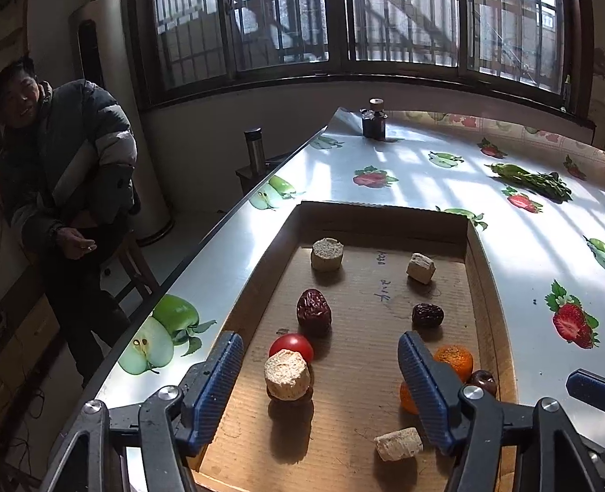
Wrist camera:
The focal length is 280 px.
Tell me the distance between the tall white cylinder at (120, 57) and point (445, 109). Report lengths in centimeters.
Answer:
about 185 centimetres
What distance separates the tall white cylinder at (120, 57) from the camera in centimeters?
Answer:
about 117 centimetres
How much farther into the scene does point (404, 59) lie than point (482, 131) in centimeters?
Answer:
about 56 centimetres
Looking at this photo, is point (524, 135) farther from the camera than point (155, 355)? Write 1 for yes and 0 for no.
Answer:
1
Of the two, point (382, 473) and point (445, 109), which one is farther back?
Answer:
point (445, 109)
